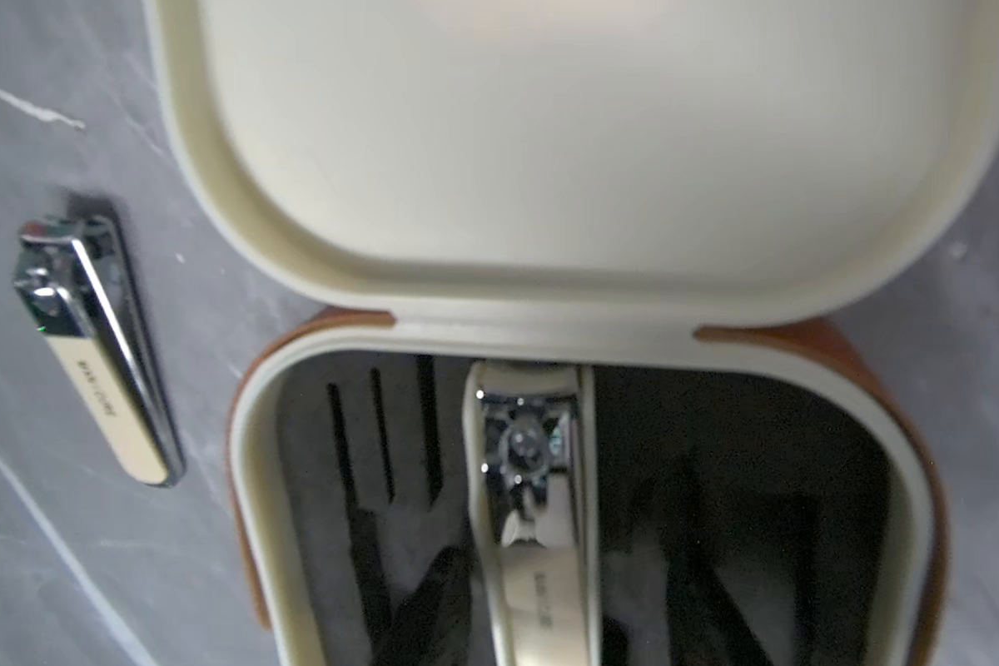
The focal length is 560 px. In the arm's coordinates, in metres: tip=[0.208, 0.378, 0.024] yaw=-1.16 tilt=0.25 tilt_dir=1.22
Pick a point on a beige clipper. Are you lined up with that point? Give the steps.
Beige clipper: pixel (549, 636)
Spot straight below the gripper: (538, 584)
Offset right in the picture ≈ 0.002 m
Offset up in the picture ≈ -0.010 m
Picture right, in the arm's axes = (cos(yaw), sin(yaw)) = (cos(-1.16), sin(-1.16)) = (0.399, -0.917)
Picture up, in the arm's axes = (-sin(yaw), cos(yaw)) = (0.917, 0.399)
Move = offset right * picture right + offset up * picture up = 0.002 * (0.399, -0.917) + (-0.010) * (0.917, 0.399) = (-0.008, -0.006) m
New position = tip + move = (0.208, 0.378) + (-0.008, -0.006) = (0.200, 0.372) m
Length of the move = sqrt((-0.008)^2 + (-0.006)^2) = 0.010 m
Lined up (within 0.02 m)? 0.010 < 0.02, so yes
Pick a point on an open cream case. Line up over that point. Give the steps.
Open cream case: pixel (592, 32)
Spot straight below the gripper: (538, 584)
Offset right in the picture ≈ 0.005 m
Offset up in the picture ≈ 0.083 m
Picture right, in the arm's axes = (cos(yaw), sin(yaw)) = (cos(-1.16), sin(-1.16)) = (0.399, -0.917)
Picture up, in the arm's axes = (-sin(yaw), cos(yaw)) = (0.917, 0.399)
Move = offset right * picture right + offset up * picture up = 0.005 * (0.399, -0.917) + 0.083 * (0.917, 0.399) = (0.078, 0.029) m
New position = tip + move = (0.208, 0.378) + (0.078, 0.029) = (0.286, 0.407) m
Length of the move = sqrt(0.078^2 + 0.029^2) = 0.083 m
Lined up already (within 0.02 m)? 0.083 >= 0.02, so no
